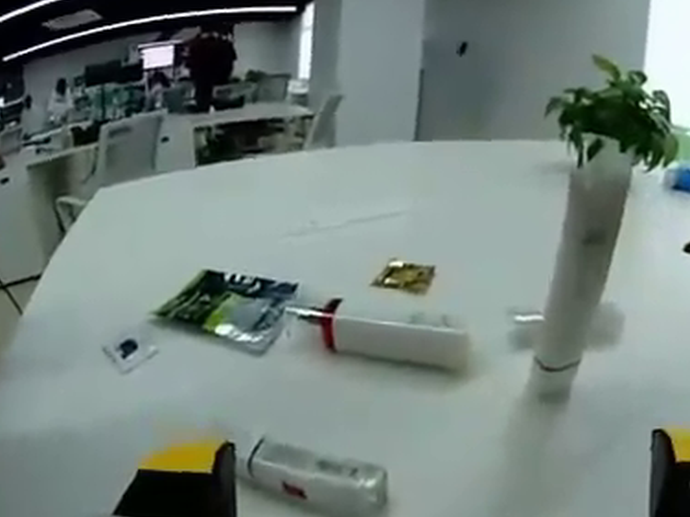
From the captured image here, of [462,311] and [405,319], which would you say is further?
[462,311]

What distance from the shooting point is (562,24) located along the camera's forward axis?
87.57 inches

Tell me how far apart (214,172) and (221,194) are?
0.22 m

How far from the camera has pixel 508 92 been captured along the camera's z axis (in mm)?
2875

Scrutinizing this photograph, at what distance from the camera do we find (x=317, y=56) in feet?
9.98

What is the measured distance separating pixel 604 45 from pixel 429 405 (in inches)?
112.37

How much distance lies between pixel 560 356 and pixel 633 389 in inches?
4.02

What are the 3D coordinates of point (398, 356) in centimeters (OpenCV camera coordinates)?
(4.4, 8.3, 32.5)

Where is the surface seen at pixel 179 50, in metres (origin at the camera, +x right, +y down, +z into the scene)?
(-2.423, -2.728, 4.450)

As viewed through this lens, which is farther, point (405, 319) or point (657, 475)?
point (405, 319)

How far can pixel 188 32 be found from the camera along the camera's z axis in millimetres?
5289

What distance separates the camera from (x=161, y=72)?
4.43 meters

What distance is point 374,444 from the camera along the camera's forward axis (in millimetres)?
257

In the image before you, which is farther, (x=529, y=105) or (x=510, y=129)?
(x=510, y=129)

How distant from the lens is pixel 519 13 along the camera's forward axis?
2.56m

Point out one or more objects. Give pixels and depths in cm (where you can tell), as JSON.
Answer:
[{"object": "gold sachet", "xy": [403, 276], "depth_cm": 46.6}, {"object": "tall white tube", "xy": [575, 269], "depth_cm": 22.2}, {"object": "green packet", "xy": [227, 308], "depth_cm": 41.3}, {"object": "potted plant", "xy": [617, 113], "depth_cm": 76.8}, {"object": "red band", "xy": [328, 326]}, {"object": "small clear bottle", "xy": [317, 477]}]

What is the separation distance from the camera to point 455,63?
3400mm

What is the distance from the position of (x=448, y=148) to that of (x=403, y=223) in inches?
27.72
